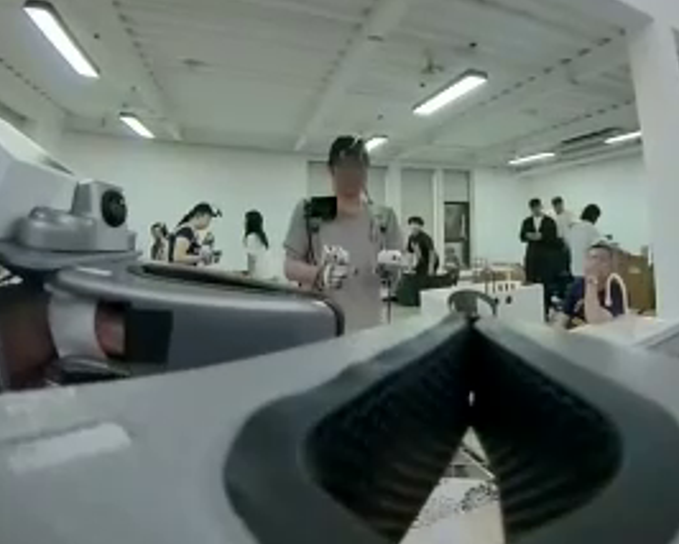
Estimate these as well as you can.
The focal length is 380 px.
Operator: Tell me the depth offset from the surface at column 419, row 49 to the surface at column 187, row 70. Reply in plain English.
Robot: The difference in camera distance, the surface at column 187, row 70 minus the surface at column 419, row 49, is 0.67 m.
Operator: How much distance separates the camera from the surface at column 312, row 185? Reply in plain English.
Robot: From where the picture was taken, the surface at column 312, row 185 is about 5.70 m away.
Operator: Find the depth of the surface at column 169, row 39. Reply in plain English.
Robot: From the look of it, the surface at column 169, row 39 is 2.68 m from the camera.
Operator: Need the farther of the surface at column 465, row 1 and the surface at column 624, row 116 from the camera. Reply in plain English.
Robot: Comparing how far the surface at column 465, row 1 and the surface at column 624, row 116 are from the camera, the farther is the surface at column 624, row 116.
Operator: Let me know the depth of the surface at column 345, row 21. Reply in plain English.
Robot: The z-distance from the camera to the surface at column 345, row 21 is 2.24 m.
